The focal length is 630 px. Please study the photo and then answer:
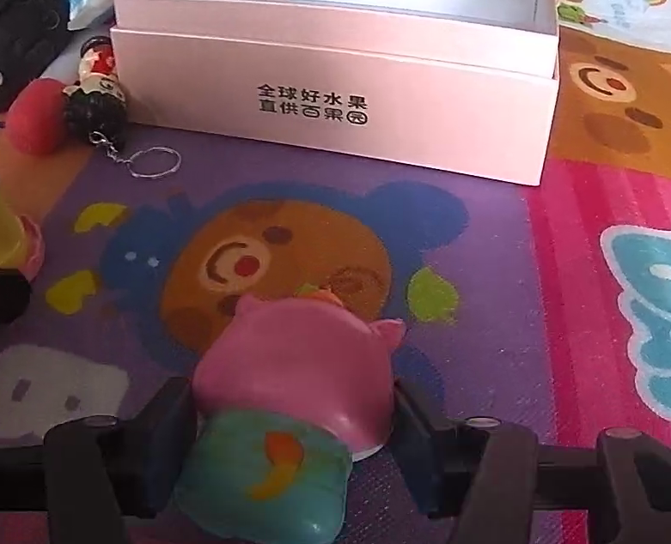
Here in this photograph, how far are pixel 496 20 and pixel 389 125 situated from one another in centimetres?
19.0

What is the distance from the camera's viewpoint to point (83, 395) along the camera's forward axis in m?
0.185

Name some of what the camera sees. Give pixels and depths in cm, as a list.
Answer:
- soft pink pig toy (304, 374): 12.3 cm

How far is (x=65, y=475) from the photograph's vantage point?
0.248 feet

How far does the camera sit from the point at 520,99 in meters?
0.239

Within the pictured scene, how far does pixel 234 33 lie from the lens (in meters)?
0.260

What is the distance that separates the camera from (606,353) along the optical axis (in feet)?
0.650

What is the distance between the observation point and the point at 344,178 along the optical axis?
270 millimetres

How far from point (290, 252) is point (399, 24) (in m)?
0.098

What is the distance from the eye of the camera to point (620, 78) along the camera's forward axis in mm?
357

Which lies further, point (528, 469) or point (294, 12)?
point (294, 12)

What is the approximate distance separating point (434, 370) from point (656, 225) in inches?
5.13

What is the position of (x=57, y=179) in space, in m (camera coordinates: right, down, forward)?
(-0.126, -0.041, 0.270)

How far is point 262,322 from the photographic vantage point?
0.434ft

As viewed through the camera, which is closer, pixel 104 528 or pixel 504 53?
pixel 104 528

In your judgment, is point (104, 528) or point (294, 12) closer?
point (104, 528)

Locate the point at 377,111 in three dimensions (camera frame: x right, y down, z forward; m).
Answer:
(0.018, -0.067, 0.262)

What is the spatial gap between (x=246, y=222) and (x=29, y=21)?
16.9 centimetres
